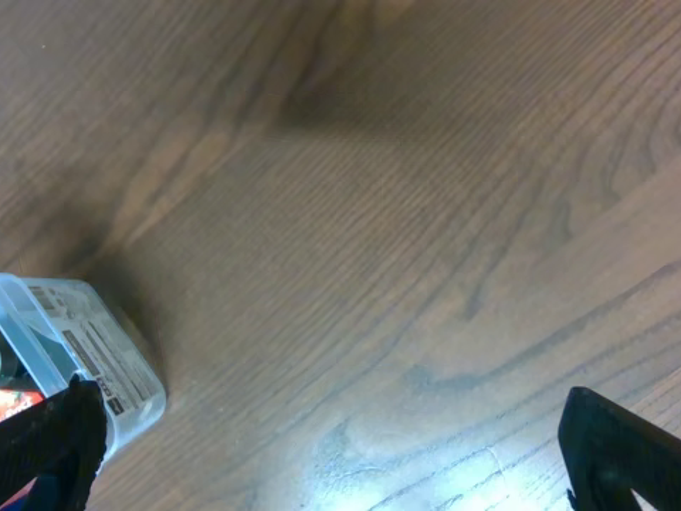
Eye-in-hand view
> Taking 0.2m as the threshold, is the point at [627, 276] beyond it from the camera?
yes
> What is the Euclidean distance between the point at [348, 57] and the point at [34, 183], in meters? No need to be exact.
0.23m
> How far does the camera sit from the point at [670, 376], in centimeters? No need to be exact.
27cm
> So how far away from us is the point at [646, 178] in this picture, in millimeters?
276mm
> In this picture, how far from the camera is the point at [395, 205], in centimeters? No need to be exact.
29cm
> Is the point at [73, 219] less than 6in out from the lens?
no
